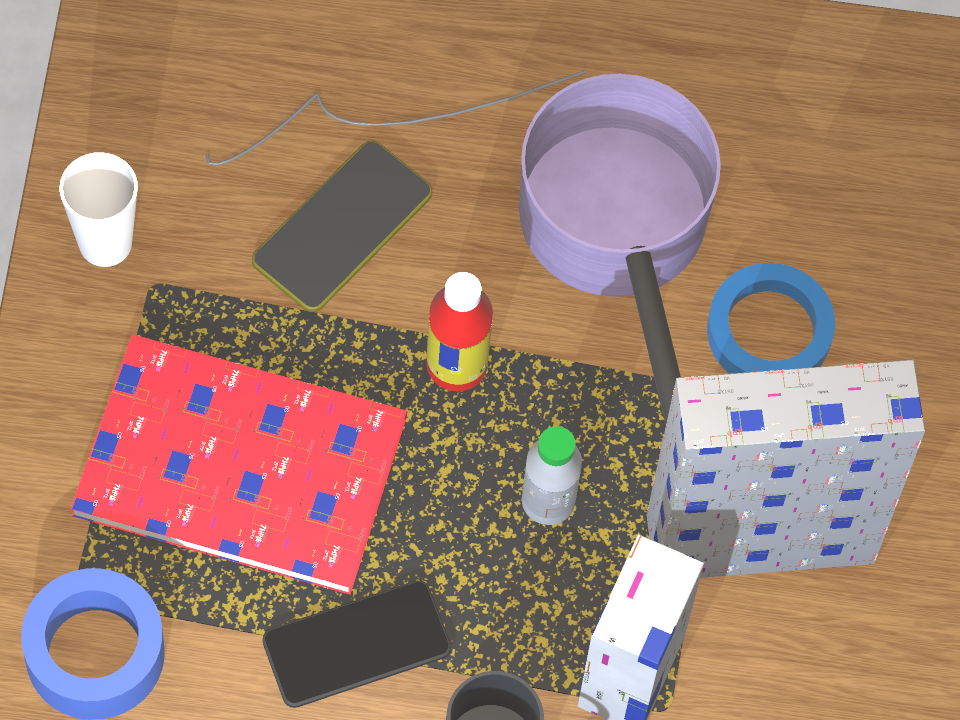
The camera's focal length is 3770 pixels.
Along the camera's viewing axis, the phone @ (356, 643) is 3.1 m out.
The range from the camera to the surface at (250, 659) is 3.1 m.
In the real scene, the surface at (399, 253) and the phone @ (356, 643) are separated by 0.4 m, point to point.
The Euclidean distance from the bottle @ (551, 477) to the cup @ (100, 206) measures 0.5 m.
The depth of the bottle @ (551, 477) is 3.1 m.
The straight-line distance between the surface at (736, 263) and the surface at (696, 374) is 0.1 m.
